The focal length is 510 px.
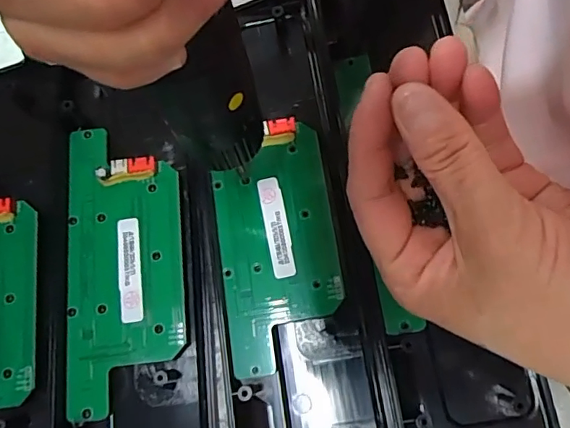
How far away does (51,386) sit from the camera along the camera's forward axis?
9.04 inches

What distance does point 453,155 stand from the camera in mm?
152

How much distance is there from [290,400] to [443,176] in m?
0.132

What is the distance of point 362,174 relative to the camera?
16.9 centimetres

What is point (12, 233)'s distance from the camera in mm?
249

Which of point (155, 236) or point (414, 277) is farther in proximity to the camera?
point (155, 236)

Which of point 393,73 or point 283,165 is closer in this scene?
point 393,73

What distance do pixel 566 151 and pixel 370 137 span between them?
0.263 ft

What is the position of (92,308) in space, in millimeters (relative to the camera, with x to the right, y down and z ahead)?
(-89, 44, 237)

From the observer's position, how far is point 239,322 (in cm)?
23.1

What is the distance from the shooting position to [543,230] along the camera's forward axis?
143mm

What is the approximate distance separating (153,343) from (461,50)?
174 mm

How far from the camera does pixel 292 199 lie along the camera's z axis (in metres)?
0.246

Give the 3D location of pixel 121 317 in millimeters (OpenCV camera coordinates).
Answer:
(-75, 47, 235)

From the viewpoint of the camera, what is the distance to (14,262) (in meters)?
0.245

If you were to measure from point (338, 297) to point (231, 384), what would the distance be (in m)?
0.060

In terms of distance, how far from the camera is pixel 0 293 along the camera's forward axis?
9.51 inches

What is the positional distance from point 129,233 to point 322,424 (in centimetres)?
12.6

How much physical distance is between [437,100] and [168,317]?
0.501 feet

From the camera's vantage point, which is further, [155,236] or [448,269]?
[155,236]

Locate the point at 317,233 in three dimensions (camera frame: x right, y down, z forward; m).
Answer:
(0.016, 0.009, 0.241)
